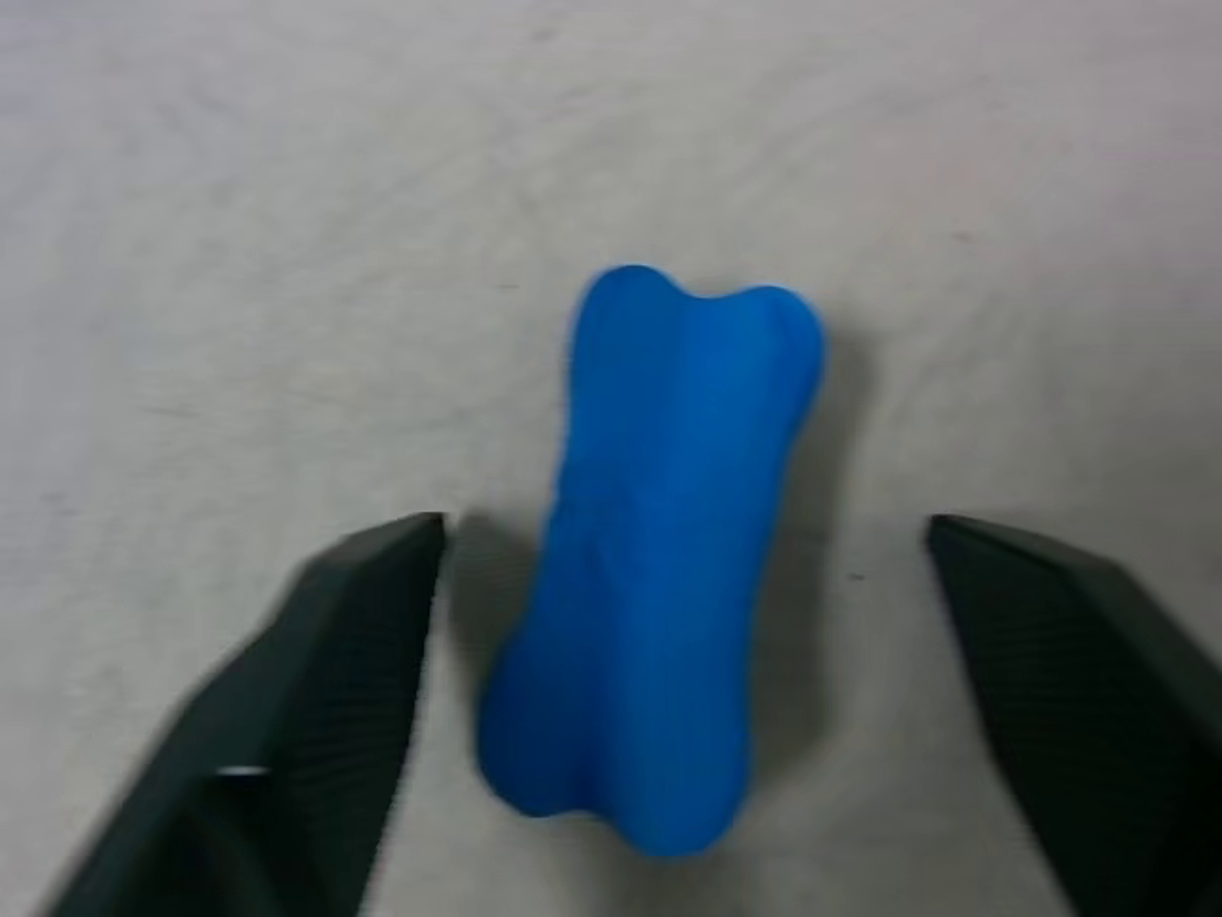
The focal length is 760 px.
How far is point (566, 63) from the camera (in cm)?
12.8
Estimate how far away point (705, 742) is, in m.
0.083
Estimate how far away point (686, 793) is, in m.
0.082
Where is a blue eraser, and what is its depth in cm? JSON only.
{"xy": [613, 707], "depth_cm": 8.5}
